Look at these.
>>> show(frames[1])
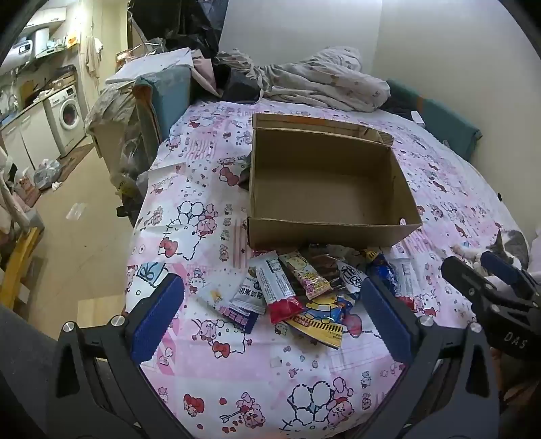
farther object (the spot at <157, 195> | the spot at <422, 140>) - the spot at <422, 140>
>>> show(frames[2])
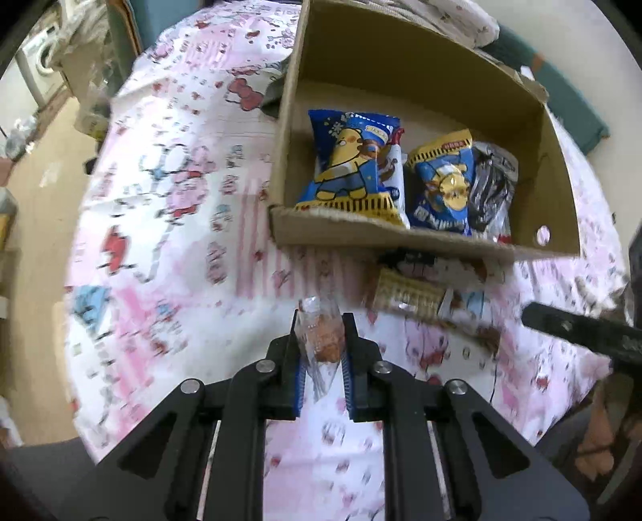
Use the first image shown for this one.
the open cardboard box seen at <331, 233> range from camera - 28.8 cm
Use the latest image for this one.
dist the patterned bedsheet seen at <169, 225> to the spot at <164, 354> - 9.6 cm
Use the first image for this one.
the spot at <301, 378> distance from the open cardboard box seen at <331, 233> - 20.0 cm
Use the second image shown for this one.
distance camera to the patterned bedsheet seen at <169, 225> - 16.4 cm
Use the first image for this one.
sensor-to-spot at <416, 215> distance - 29.4 cm
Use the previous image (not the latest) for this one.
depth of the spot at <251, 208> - 26.5 cm
